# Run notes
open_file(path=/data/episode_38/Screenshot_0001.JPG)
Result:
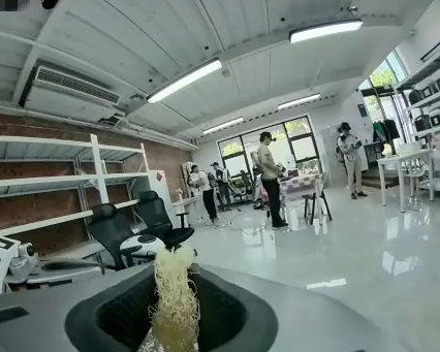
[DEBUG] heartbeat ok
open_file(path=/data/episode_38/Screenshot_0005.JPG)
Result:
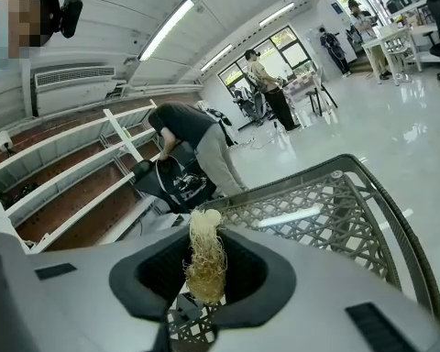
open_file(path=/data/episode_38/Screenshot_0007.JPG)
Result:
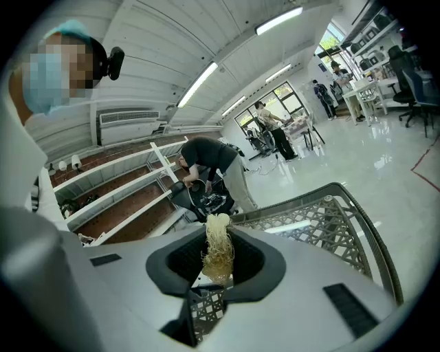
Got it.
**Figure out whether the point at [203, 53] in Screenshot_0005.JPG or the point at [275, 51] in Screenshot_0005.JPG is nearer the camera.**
point at [203, 53] in Screenshot_0005.JPG

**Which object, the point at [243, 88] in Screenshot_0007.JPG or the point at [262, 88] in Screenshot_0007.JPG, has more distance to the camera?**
point at [262, 88] in Screenshot_0007.JPG

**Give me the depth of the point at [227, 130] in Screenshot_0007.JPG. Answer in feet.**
17

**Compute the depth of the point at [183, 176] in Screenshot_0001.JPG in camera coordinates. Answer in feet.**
16

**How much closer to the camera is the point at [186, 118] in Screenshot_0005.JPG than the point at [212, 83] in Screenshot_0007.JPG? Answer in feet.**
4

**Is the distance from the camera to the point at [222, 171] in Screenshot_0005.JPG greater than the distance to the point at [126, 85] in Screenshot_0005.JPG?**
no

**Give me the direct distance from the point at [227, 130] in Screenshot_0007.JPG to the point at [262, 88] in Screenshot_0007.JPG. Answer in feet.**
9

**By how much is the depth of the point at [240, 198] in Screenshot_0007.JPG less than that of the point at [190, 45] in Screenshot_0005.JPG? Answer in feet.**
4

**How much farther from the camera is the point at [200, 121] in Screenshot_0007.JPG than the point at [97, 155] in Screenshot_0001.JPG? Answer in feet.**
9

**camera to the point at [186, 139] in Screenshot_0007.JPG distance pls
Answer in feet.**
8

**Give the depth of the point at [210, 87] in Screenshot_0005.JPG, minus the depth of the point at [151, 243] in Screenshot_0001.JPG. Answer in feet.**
11

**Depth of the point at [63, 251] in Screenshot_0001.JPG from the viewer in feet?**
4

